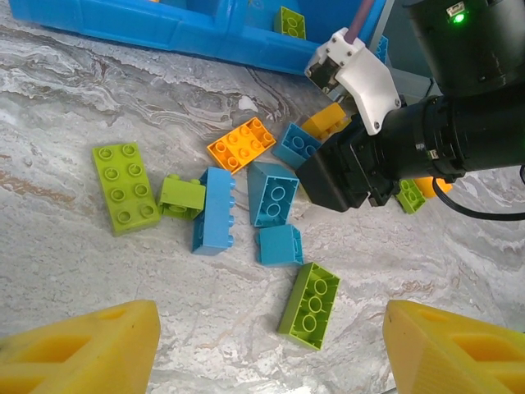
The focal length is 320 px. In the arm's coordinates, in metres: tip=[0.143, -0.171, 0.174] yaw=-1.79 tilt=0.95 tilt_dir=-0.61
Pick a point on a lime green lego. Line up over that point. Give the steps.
Lime green lego: at (126, 189)
Spot straight below the gripper: (162, 327)
Gap right in the picture: about -0.040 m
Gap up in the picture: about 0.092 m
Picture right, in the arm's axes = (cos(yaw), sin(yaw)) = (cos(-1.79), sin(-1.79)) = (-0.217, -0.976)
Picture up, in the arm's axes = (-sin(yaw), cos(yaw)) = (0.976, -0.217)
Move = gap right * picture right + gap up * picture up = -0.040 * (-0.217, -0.976) + 0.092 * (0.976, -0.217) = (0.098, 0.019) m
New position = tip + move = (0.143, -0.171) + (0.098, 0.019) = (0.241, -0.152) m
Length of the move = sqrt(0.098^2 + 0.019^2) = 0.100 m
Lined up to begin with (within 0.02 m)? 0.100 >= 0.02, so no
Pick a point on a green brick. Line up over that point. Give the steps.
Green brick: at (181, 199)
Spot straight below the gripper: (162, 327)
Gap right in the picture: about -0.003 m
Gap up in the picture: about 0.086 m
Picture right, in the arm's axes = (cos(yaw), sin(yaw)) = (cos(-1.79), sin(-1.79)) = (-0.217, -0.976)
Picture up, in the arm's axes = (-sin(yaw), cos(yaw)) = (0.976, -0.217)
Move = gap right * picture right + gap up * picture up = -0.003 * (-0.217, -0.976) + 0.086 * (0.976, -0.217) = (0.085, -0.016) m
New position = tip + move = (0.143, -0.171) + (0.085, -0.016) = (0.228, -0.187) m
Length of the move = sqrt(0.085^2 + (-0.016)^2) = 0.086 m
Lined up to begin with (within 0.02 m)? 0.086 >= 0.02, so no
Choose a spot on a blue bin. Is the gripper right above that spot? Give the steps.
Blue bin: at (232, 30)
Spot straight below the gripper: (162, 327)
Gap right in the picture: about 0.018 m
Gap up in the picture: about 0.236 m
Picture right, in the arm's axes = (cos(yaw), sin(yaw)) = (cos(-1.79), sin(-1.79)) = (-0.217, -0.976)
Picture up, in the arm's axes = (-sin(yaw), cos(yaw)) = (0.976, -0.217)
Move = gap right * picture right + gap up * picture up = 0.018 * (-0.217, -0.976) + 0.236 * (0.976, -0.217) = (0.226, -0.069) m
New position = tip + move = (0.143, -0.171) + (0.226, -0.069) = (0.369, -0.240) m
Length of the move = sqrt(0.226^2 + (-0.069)^2) = 0.236 m
Lined up (within 0.02 m)? 0.236 >= 0.02, so no
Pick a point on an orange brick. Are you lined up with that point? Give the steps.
Orange brick: at (250, 139)
Spot straight below the gripper: (162, 327)
Gap right in the picture: about 0.056 m
Gap up in the picture: about 0.160 m
Picture right, in the arm's axes = (cos(yaw), sin(yaw)) = (cos(-1.79), sin(-1.79)) = (-0.217, -0.976)
Picture up, in the arm's axes = (-sin(yaw), cos(yaw)) = (0.976, -0.217)
Move = gap right * picture right + gap up * picture up = 0.056 * (-0.217, -0.976) + 0.160 * (0.976, -0.217) = (0.144, -0.089) m
New position = tip + move = (0.143, -0.171) + (0.144, -0.089) = (0.287, -0.260) m
Length of the move = sqrt(0.144^2 + (-0.089)^2) = 0.169 m
Lined up (within 0.02 m)? 0.169 >= 0.02, so no
